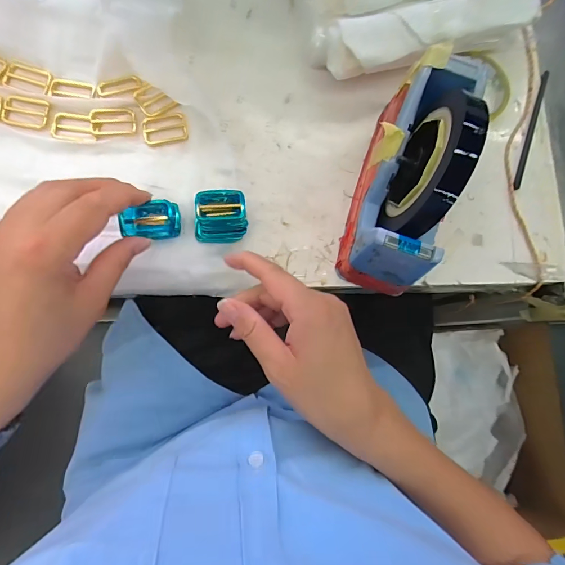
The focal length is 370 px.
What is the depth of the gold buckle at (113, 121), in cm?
37.5
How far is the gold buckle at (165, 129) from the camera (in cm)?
38.4
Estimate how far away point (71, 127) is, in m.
0.370
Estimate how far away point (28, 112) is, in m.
0.368
